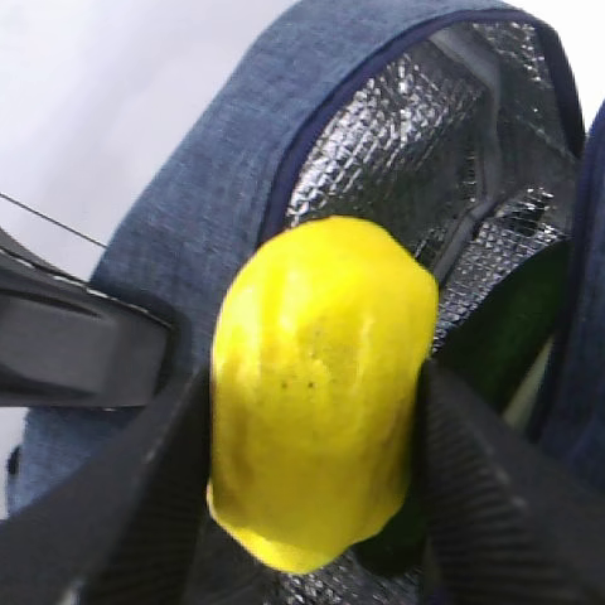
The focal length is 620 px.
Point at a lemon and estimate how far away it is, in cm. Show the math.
Pixel: (319, 392)
Endpoints: (210, 376), (413, 411)
Size in pixels = √((413 - 210)² + (411 - 376)²) = 206 px
Real size ≈ 3.7 cm
Depth = focal length · real size / size in pixels = 620 · 3.7 / 206 = 11.1 cm
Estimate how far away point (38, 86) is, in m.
0.567
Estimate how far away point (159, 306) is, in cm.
15.7
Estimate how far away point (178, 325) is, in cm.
15.6
